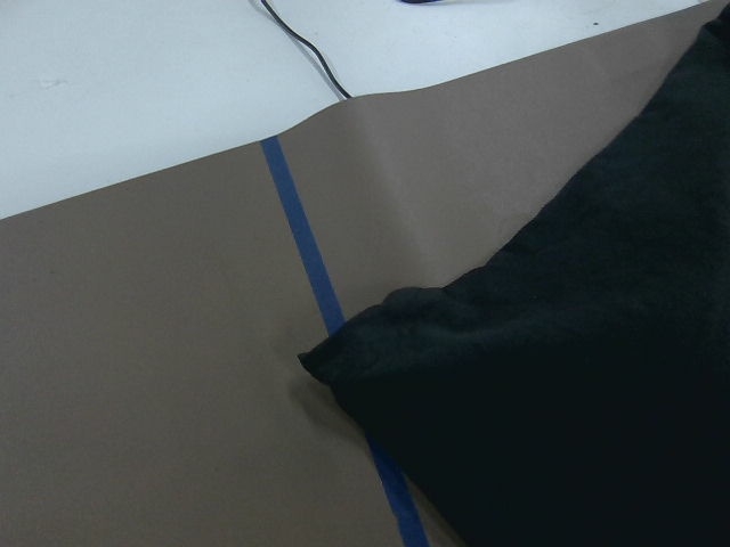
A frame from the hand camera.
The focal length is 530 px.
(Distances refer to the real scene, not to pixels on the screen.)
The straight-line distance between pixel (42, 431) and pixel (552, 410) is twenty-four centimetres.
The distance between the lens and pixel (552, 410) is twenty-four centimetres.
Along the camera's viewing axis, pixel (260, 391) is twenty-six centimetres out.
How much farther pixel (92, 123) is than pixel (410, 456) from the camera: nineteen centimetres.
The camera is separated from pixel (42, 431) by twenty-five centimetres.
